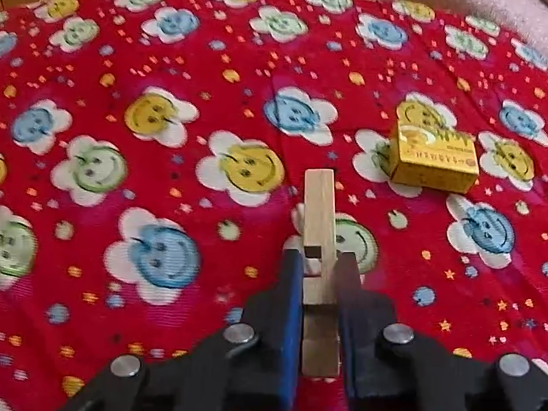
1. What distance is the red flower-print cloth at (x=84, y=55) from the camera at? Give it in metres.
Around 0.194 metres.
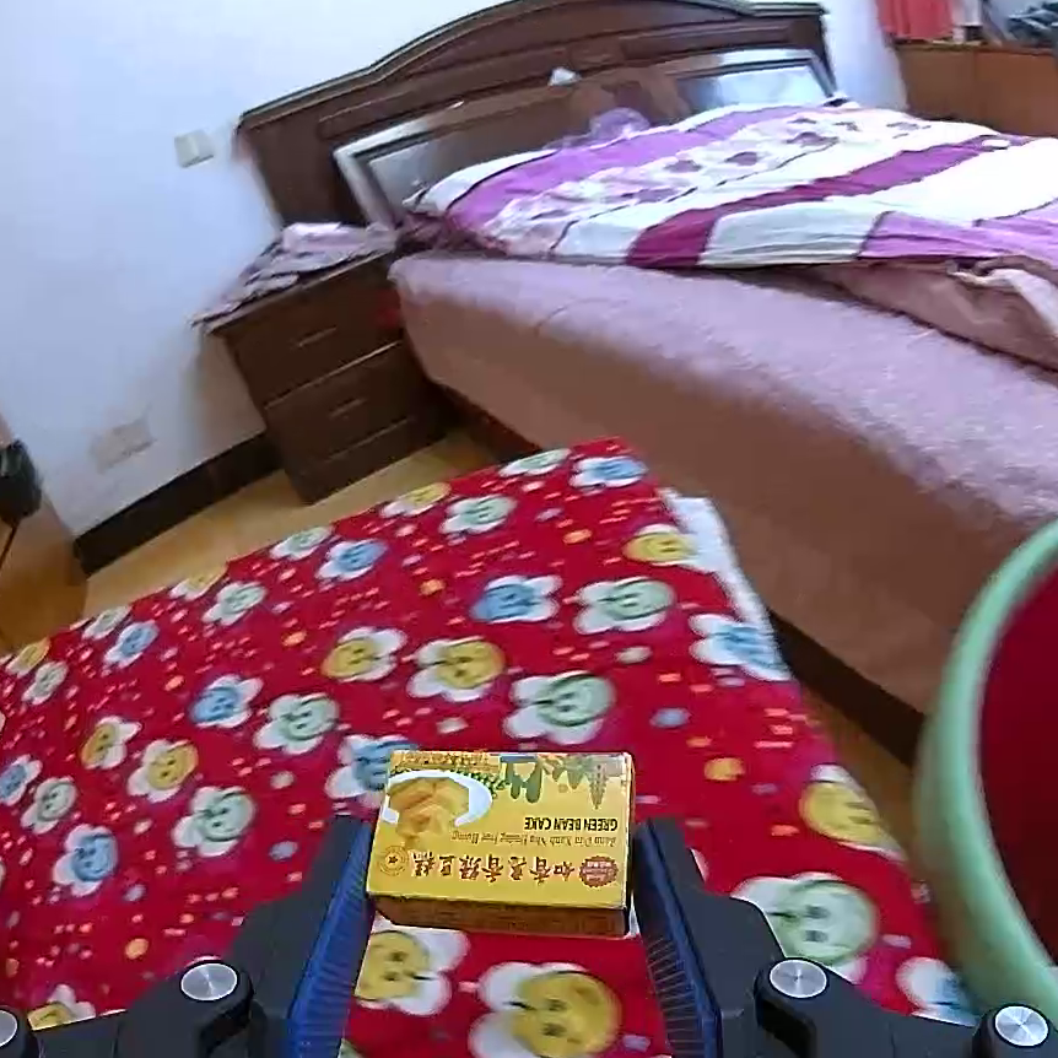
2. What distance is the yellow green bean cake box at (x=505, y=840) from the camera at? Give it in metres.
Around 0.109 metres.
